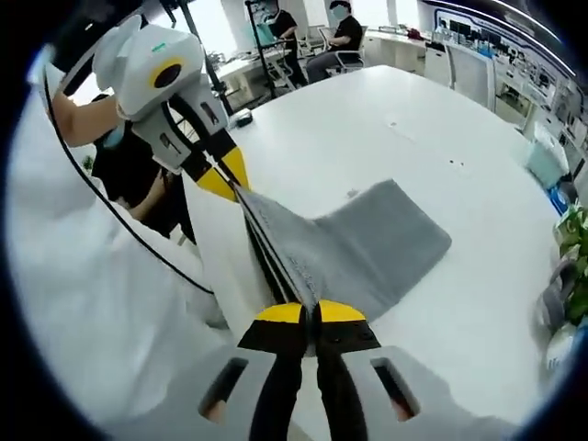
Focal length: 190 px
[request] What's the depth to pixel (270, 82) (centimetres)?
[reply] 172.6
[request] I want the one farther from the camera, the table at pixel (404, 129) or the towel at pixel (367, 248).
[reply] table
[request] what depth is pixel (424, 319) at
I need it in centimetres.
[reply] 21.8
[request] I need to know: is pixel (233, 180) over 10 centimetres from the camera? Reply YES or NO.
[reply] YES.
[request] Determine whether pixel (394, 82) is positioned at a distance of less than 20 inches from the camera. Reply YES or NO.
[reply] NO.
